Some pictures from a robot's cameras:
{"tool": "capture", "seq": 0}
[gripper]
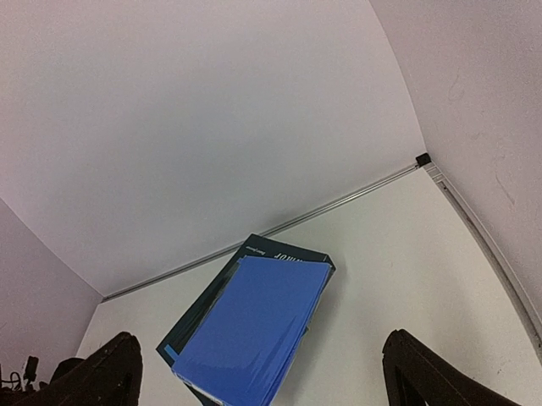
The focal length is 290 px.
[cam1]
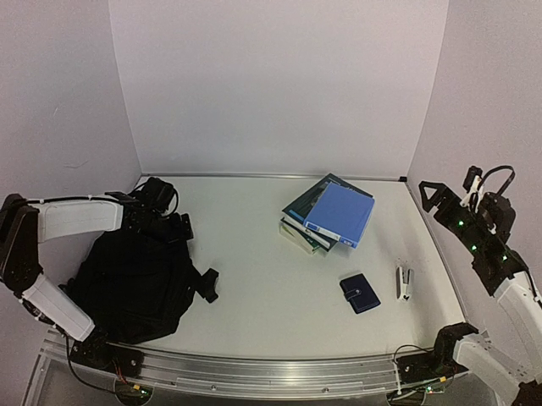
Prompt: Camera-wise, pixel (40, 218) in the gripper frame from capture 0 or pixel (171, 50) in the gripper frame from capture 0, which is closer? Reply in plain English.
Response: Looking at pixel (40, 218) in the gripper frame from capture 0 and pixel (171, 50) in the gripper frame from capture 0, what sits nearer the lens is pixel (171, 50) in the gripper frame from capture 0.

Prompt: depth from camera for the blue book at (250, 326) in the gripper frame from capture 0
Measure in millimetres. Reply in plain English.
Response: The camera sees the blue book at (250, 326) in the gripper frame from capture 0 at a depth of 368 mm.

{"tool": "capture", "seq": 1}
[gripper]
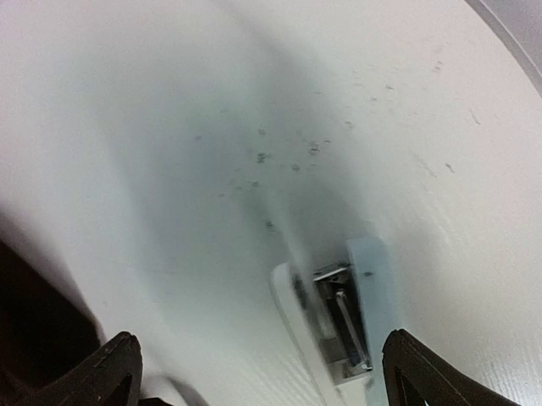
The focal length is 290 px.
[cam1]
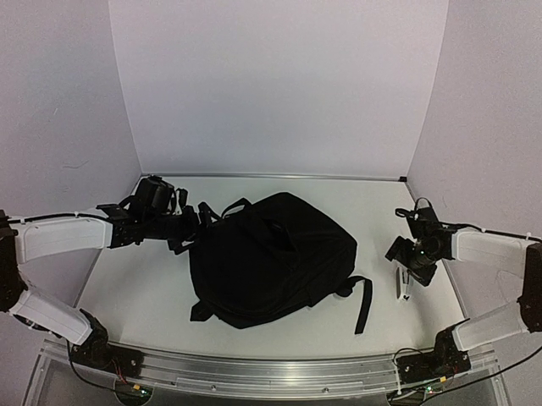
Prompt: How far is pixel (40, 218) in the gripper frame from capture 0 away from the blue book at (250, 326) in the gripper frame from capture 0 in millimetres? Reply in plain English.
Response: The segment joining pixel (40, 218) in the gripper frame from capture 0 and the blue book at (250, 326) in the gripper frame from capture 0 has a length of 821 mm.

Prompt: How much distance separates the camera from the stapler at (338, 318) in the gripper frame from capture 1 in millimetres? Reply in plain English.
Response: From where the picture was taken, the stapler at (338, 318) in the gripper frame from capture 1 is about 113 mm away.

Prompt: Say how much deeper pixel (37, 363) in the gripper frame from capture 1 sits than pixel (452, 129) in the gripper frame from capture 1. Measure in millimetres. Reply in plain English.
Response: Along the optical axis, pixel (37, 363) in the gripper frame from capture 1 is offset behind pixel (452, 129) in the gripper frame from capture 1 by 59 mm.

